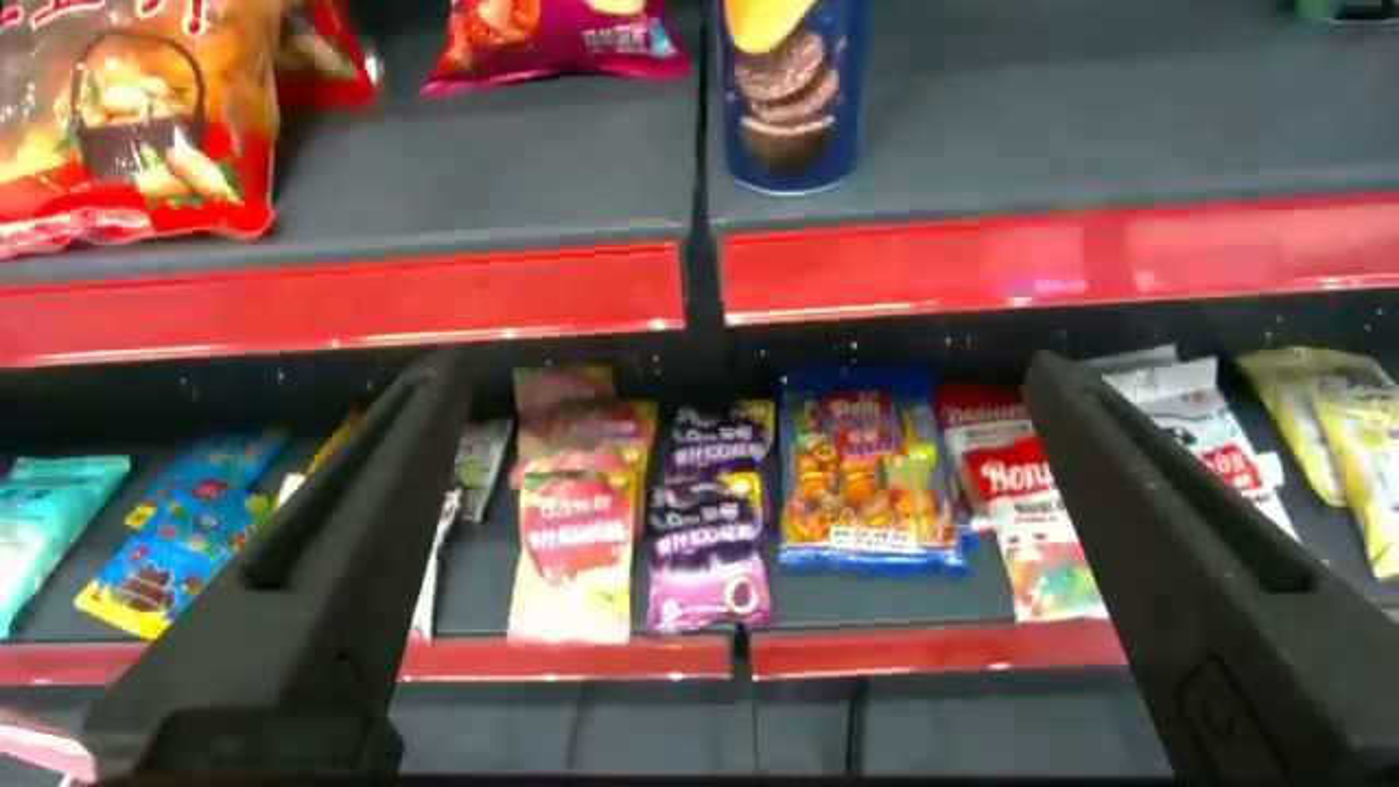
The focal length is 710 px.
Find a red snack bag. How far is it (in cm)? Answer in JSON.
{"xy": [516, 40], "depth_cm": 42.5}
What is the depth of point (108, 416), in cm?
84.2
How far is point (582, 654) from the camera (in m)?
0.63
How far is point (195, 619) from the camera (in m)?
0.07
